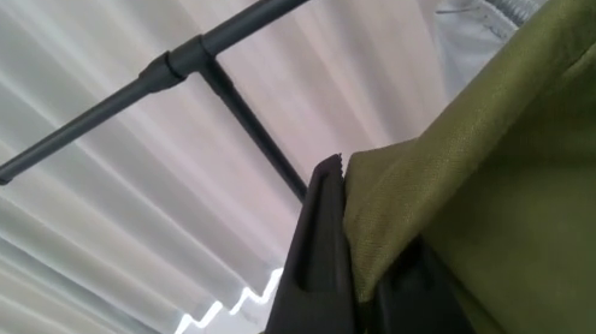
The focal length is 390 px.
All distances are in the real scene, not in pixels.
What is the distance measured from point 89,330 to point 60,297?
295 mm

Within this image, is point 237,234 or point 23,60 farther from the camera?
point 237,234

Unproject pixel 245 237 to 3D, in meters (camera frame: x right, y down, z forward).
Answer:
(-0.200, 0.271, 1.515)

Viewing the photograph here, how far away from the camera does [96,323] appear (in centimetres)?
174.3

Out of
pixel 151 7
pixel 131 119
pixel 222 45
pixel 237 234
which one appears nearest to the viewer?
pixel 222 45

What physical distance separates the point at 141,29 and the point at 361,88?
0.602 metres

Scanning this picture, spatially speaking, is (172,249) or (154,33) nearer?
(154,33)

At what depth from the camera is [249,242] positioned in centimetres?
153.2

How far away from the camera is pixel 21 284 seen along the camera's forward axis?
1.544m

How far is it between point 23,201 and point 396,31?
4.174 ft

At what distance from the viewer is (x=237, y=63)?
1.079 meters

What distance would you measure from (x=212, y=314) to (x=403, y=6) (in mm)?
1453

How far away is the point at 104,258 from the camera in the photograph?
4.952ft

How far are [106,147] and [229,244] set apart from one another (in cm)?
57.6

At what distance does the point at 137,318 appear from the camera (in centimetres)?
176.5

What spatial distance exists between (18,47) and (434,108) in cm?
113.8

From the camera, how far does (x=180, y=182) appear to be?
51.66 inches

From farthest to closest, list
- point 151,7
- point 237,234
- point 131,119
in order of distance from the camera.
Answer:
point 237,234, point 131,119, point 151,7

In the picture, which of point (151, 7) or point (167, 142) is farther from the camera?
point (167, 142)

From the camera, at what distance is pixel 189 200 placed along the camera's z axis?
1.366 m

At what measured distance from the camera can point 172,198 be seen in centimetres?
135.5

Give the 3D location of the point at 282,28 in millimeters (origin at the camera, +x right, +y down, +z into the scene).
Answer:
(-38, -354, 1017)

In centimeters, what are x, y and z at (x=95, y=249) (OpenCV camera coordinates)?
(-74.8, 30.7, 147.7)
